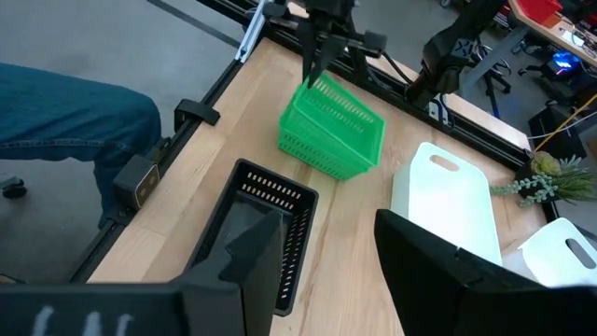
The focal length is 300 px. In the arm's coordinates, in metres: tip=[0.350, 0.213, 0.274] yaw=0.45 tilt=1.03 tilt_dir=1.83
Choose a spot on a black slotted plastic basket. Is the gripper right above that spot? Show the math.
Black slotted plastic basket: at (259, 188)
Going straight down, the gripper lands at: (230, 332)
Error right in the image ≈ 0.012 m
Error up in the image ≈ 0.165 m
Image right, in the arm's axes = (cos(yaw), sin(yaw)) = (cos(0.45), sin(0.45)) = (0.900, 0.435)
Image up, in the arm's axes = (-sin(yaw), cos(yaw)) = (-0.435, 0.900)
Move = error right * image right + error up * image up = 0.012 * (0.900, 0.435) + 0.165 * (-0.435, 0.900) = (-0.061, 0.154) m
New position = tip + move = (0.350, 0.213) + (-0.061, 0.154) = (0.289, 0.367) m
Length of the move = sqrt((-0.061)^2 + 0.154^2) = 0.166 m
Lined up (within 0.02 m)? 0.166 >= 0.02, so no
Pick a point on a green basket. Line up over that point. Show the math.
Green basket: at (339, 119)
Going straight down, the gripper lands at: (230, 332)
Error right in the image ≈ 0.135 m
Error up in the image ≈ 0.326 m
Image right, in the arm's axes = (cos(yaw), sin(yaw)) = (cos(0.45), sin(0.45)) = (0.900, 0.435)
Image up, in the arm's axes = (-sin(yaw), cos(yaw)) = (-0.435, 0.900)
Move = error right * image right + error up * image up = 0.135 * (0.900, 0.435) + 0.326 * (-0.435, 0.900) = (-0.020, 0.352) m
New position = tip + move = (0.350, 0.213) + (-0.020, 0.352) = (0.330, 0.565) m
Length of the move = sqrt((-0.020)^2 + 0.352^2) = 0.353 m
Lined up before moving (within 0.02 m)? 0.353 >= 0.02, so no
